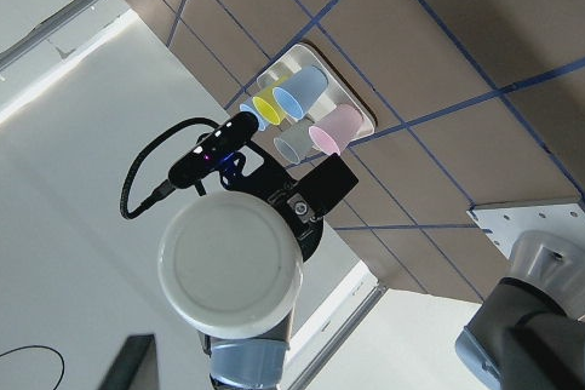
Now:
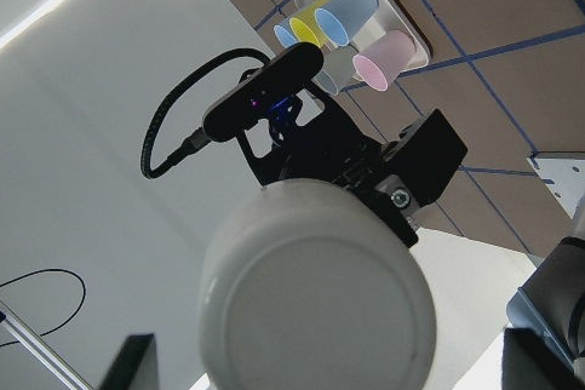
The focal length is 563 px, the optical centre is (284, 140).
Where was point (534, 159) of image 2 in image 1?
[473, 211]
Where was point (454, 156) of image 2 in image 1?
[347, 182]
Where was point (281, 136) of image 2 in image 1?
[229, 183]
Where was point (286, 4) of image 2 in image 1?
[250, 85]
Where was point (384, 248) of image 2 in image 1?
[266, 213]
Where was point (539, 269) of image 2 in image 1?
[481, 308]
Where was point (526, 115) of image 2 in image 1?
[459, 172]
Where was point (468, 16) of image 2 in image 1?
[400, 89]
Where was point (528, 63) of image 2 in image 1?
[453, 126]
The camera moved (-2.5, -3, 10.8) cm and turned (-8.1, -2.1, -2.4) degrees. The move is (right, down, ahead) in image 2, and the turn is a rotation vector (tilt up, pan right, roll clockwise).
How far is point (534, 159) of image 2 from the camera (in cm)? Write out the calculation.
Match in image 1: (473, 211)
Lens distortion: small
With the camera's turn undone = (473, 211) rotated by (8.1, 2.1, 2.4) degrees = (493, 140)
Parallax in x = 493 - 534 = -41 px
Pixels from centre = 493 - 284 = 209 px
Depth = (focal length * move right - pixels from centre * move ahead) / parallax = (563 * (-2.5) - 209 * 10.8) / (-41) = (-1407.5 - 2257.2) / (-41) = -3664.7 / (-41) = 89.4 cm
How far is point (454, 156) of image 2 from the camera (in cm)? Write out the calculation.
Match in image 1: (347, 182)
Lens distortion: small
With the camera's turn undone = (347, 182) rotated by (8.1, 2.1, 2.4) degrees = (368, 105)
Parallax in x = 368 - 454 = -86 px
Pixels from centre = 368 - 284 = 84 px
Depth = (focal length * move right - pixels from centre * move ahead) / parallax = (563 * (-2.5) - 84 * 10.8) / (-86) = (-1407.5 - 907.2) / (-86) = -2314.7 / (-86) = 26.9 cm
